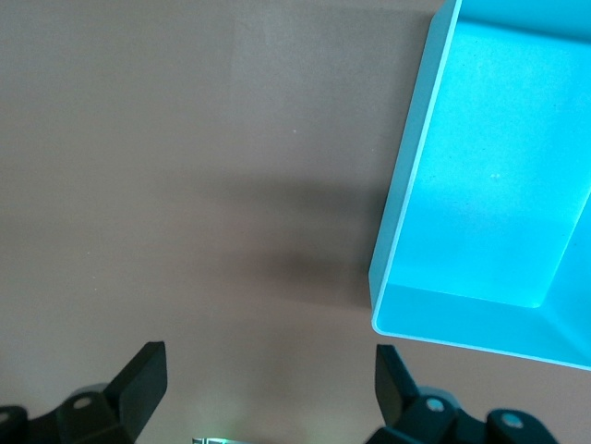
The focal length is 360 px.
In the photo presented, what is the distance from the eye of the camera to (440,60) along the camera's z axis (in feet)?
0.940

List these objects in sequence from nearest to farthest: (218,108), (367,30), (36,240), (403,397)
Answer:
(403,397), (367,30), (218,108), (36,240)

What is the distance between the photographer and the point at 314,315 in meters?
0.463

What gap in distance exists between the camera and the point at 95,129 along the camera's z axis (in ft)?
1.324

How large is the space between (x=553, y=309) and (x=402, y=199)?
262 mm

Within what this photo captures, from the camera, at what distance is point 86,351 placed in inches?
19.62

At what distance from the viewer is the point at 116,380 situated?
0.119 metres

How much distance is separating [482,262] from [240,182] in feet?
1.000

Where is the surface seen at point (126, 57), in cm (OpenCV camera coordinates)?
(-18.3, -17.7, 37.9)

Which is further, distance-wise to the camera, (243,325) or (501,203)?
(243,325)

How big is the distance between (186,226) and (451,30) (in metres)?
0.337

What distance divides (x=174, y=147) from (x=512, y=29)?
373mm

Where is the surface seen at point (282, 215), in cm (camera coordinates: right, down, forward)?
(-1.8, -0.9, 42.5)

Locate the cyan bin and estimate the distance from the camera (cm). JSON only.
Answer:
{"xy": [404, 194], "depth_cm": 32.0}

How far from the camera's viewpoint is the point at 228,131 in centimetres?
39.7

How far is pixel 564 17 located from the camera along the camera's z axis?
318mm

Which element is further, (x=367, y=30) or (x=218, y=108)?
(x=218, y=108)

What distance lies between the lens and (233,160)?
40.7 cm
